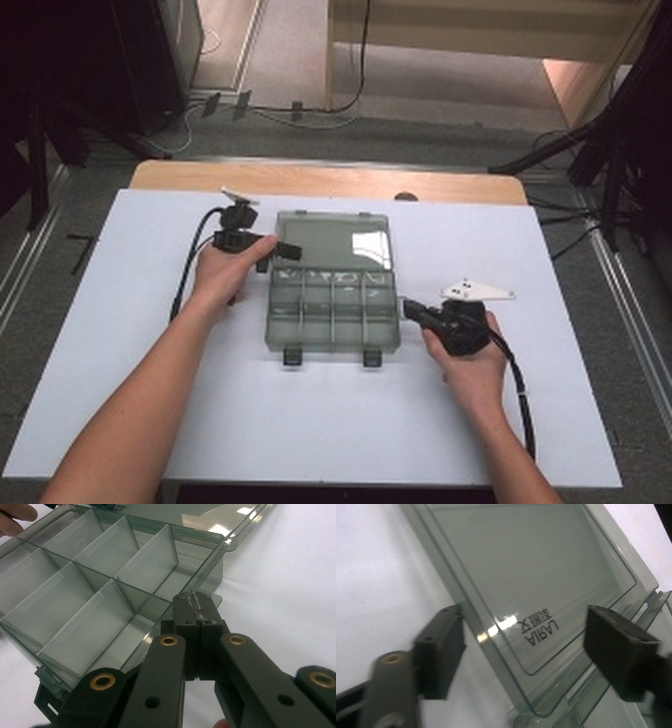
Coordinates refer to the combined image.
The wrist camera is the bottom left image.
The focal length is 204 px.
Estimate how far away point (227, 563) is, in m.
0.184
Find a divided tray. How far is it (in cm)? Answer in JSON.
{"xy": [72, 592], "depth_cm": 16.4}
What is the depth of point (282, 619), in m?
0.142
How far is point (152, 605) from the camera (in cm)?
13.1
